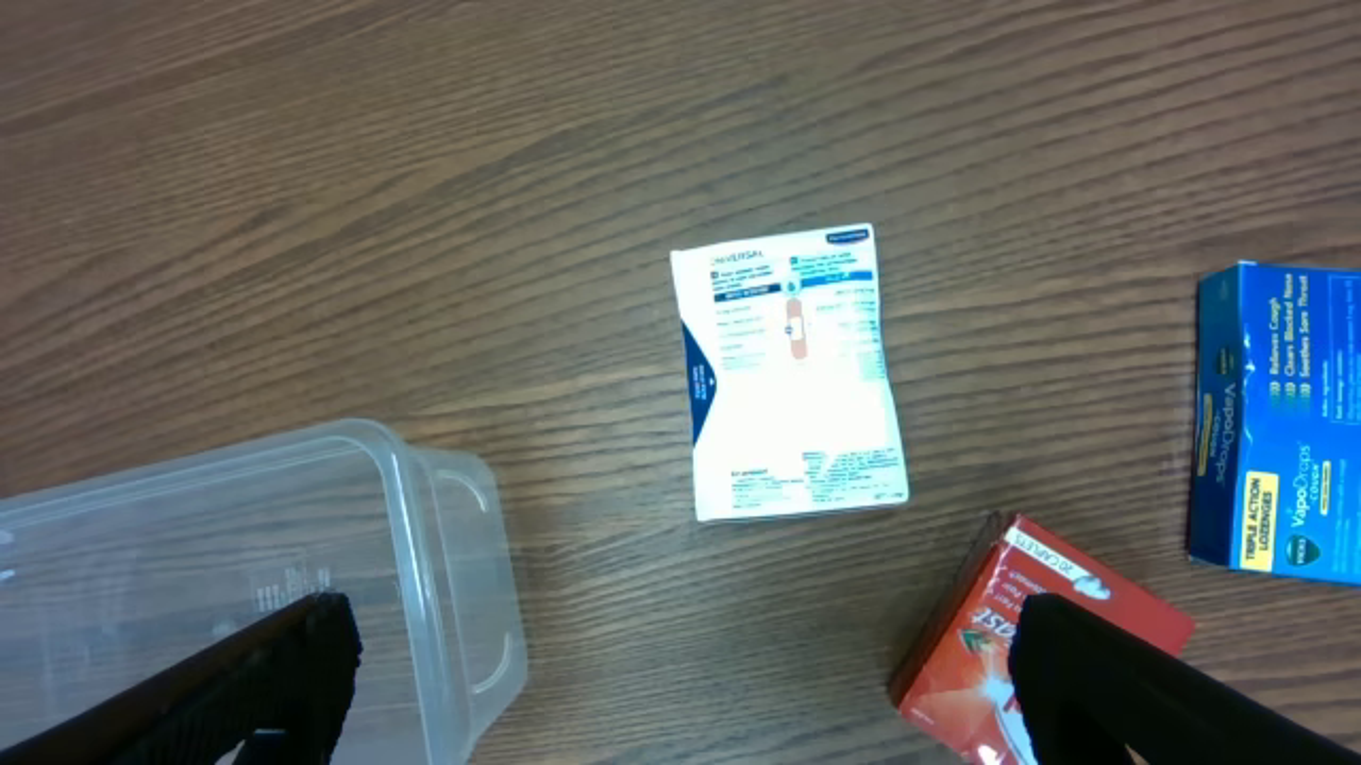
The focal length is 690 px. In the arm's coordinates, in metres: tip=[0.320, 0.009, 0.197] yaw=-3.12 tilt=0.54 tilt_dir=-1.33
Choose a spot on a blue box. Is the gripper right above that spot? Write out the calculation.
Blue box: pixel (1279, 375)
Where the gripper would land: (735, 516)
Gap right in the picture ≈ 0.196 m
Gap up in the picture ≈ 0.053 m
Picture right, in the arm's axes = (cos(yaw), sin(yaw)) = (cos(-3.12), sin(-3.12)) = (-1.000, -0.022)
Picture up, in the arm's axes = (-sin(yaw), cos(yaw)) = (0.022, -1.000)
Move = gap right * picture right + gap up * picture up = 0.196 * (-1.000, -0.022) + 0.053 * (0.022, -1.000) = (-0.195, -0.057) m
New position = tip + move = (0.320, 0.009) + (-0.195, -0.057) = (0.125, -0.048) m
Distance to move = sqrt((-0.195)^2 + (-0.057)^2) = 0.203 m
Lined up (within 0.02 m)? 0.203 >= 0.02, so no
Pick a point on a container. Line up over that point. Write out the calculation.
Container: pixel (154, 553)
Where the gripper would land: (735, 516)
Gap right in the picture ≈ -0.293 m
Gap up in the picture ≈ -0.029 m
Picture right, in the arm's axes = (cos(yaw), sin(yaw)) = (cos(-3.12), sin(-3.12)) = (-1.000, -0.022)
Picture up, in the arm's axes = (-sin(yaw), cos(yaw)) = (0.022, -1.000)
Move = gap right * picture right + gap up * picture up = -0.293 * (-1.000, -0.022) + (-0.029) * (0.022, -1.000) = (0.292, 0.035) m
New position = tip + move = (0.320, 0.009) + (0.292, 0.035) = (0.612, 0.044) m
Distance to move = sqrt(0.292^2 + 0.035^2) = 0.294 m
Lined up to begin with (within 0.02 m)? 0.294 >= 0.02, so no
